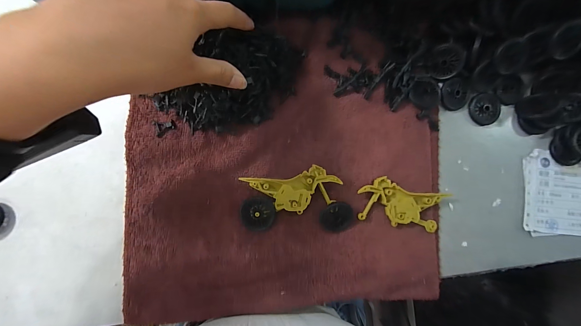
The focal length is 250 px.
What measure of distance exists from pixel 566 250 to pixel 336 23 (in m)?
0.40

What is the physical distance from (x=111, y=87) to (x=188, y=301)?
0.23 meters

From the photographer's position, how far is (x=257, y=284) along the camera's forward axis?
0.28m

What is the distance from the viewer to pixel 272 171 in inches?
11.10

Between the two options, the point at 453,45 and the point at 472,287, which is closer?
the point at 453,45

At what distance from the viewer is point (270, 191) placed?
0.905 feet

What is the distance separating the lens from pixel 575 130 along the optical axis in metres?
0.30

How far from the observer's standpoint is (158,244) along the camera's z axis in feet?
0.89

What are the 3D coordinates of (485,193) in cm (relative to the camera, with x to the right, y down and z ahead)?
(23.7, 3.8, 30.5)

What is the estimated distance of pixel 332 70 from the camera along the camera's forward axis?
0.943ft

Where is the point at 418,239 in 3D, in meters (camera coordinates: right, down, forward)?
(0.147, 0.088, 0.289)

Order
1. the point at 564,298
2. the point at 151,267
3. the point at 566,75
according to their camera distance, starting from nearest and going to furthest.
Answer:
the point at 151,267 → the point at 566,75 → the point at 564,298

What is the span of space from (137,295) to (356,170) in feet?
0.89

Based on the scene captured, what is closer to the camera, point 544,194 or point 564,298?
point 544,194

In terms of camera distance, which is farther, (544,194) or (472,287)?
(472,287)

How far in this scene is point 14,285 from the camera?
0.26 meters

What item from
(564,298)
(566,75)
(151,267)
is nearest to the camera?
(151,267)

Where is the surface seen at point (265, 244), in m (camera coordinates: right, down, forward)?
(-0.028, 0.090, 0.279)

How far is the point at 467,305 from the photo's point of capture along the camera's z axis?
537 mm

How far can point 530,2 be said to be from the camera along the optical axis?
0.26 metres

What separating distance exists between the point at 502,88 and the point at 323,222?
10.96 inches

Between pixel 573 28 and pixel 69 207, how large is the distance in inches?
22.25
